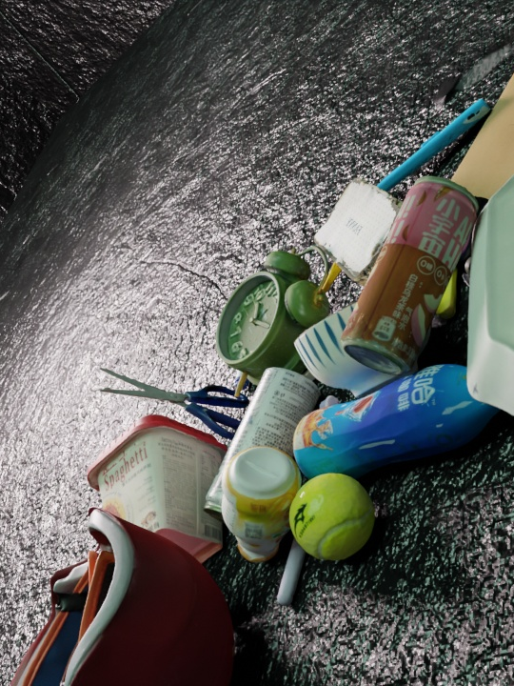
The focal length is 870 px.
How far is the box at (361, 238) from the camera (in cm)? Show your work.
Edges: (388, 192), (341, 271)
Real span: about 8.9 cm
Apparent span = sqrt((388 - 341)^2 + (271 - 192)^2) = 92 px
Depth = focal length * real span / apparent span = 870 * 8.9 / 92 = 84.2 cm
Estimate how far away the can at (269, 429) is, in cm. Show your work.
Edges: (287, 369), (217, 513)
Real span: about 14.7 cm
Apparent span = sqrt((287 - 217)^2 + (513 - 369)^2) = 160 px
Depth = focal length * real span / apparent span = 870 * 14.7 / 160 = 79.9 cm
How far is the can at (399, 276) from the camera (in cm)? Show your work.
Edges: (453, 182), (368, 367)
Real span: about 15.5 cm
Apparent span = sqrt((453 - 368)^2 + (367 - 182)^2) = 204 px
Depth = focal length * real span / apparent span = 870 * 15.5 / 204 = 66.1 cm
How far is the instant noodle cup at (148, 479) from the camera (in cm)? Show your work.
Edges: (87, 472), (221, 545)
Real span: about 14.9 cm
Apparent span = sqrt((221 - 87)^2 + (545 - 472)^2) = 153 px
Depth = focal length * real span / apparent span = 870 * 14.9 / 153 = 84.7 cm
